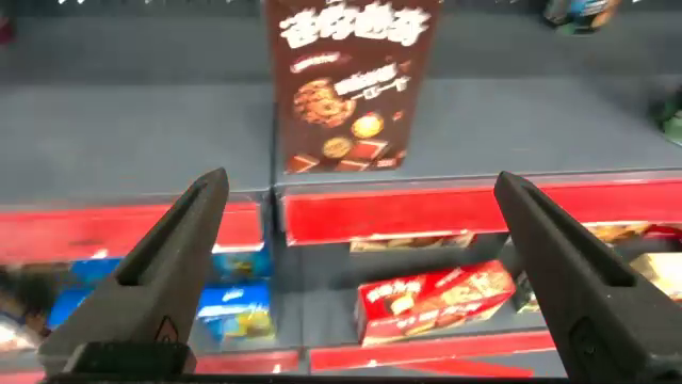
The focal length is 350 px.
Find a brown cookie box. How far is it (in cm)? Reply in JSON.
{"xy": [353, 80], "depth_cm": 20.9}
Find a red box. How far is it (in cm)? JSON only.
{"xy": [437, 304], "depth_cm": 51.0}
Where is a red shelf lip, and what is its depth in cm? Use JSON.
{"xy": [426, 208], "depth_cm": 26.8}
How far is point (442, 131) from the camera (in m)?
0.303
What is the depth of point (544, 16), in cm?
44.7
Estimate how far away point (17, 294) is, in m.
0.517
